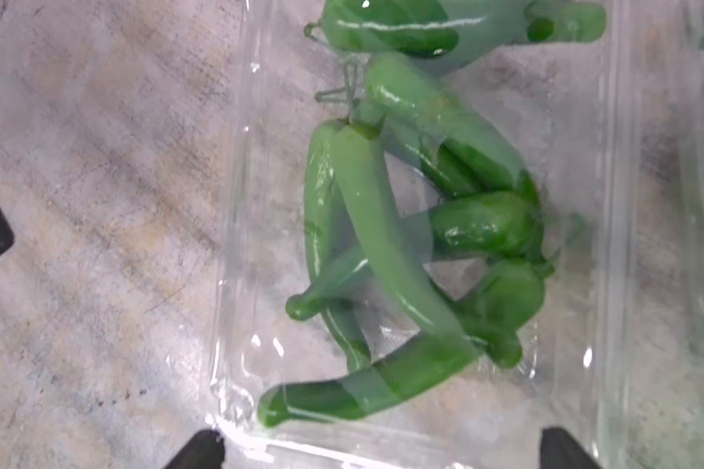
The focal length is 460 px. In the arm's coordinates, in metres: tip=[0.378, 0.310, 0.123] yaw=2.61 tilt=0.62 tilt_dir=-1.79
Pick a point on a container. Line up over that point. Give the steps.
Container: pixel (460, 437)
Going straight down, the gripper lands at: (418, 393)
Offset right in the picture ≈ 0.010 m
Offset up in the picture ≈ -0.029 m
Picture right, in the arm's axes = (cos(yaw), sin(yaw)) = (cos(2.61), sin(2.61)) = (-0.862, 0.507)
Picture up, in the arm's axes = (-sin(yaw), cos(yaw)) = (-0.507, -0.862)
Move = offset right · picture right + offset up · picture up = 0.010 · (-0.862, 0.507) + (-0.029) · (-0.507, -0.862) = (0.006, 0.030) m
Target = tip + move = (0.378, 0.310) + (0.006, 0.030) = (0.384, 0.340) m
Length of the move = √(0.006² + 0.030²) = 0.031 m
Lined up before moving (within 0.02 m)? 0.031 ≥ 0.02, so no
